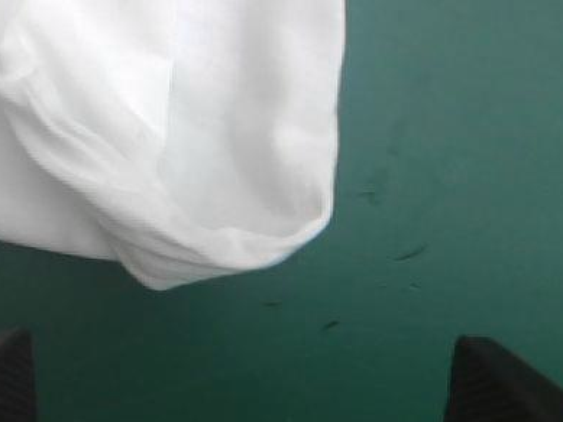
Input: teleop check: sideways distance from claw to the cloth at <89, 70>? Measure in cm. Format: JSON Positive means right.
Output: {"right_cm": -3.6}
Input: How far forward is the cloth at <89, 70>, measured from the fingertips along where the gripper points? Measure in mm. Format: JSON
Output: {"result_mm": 66}
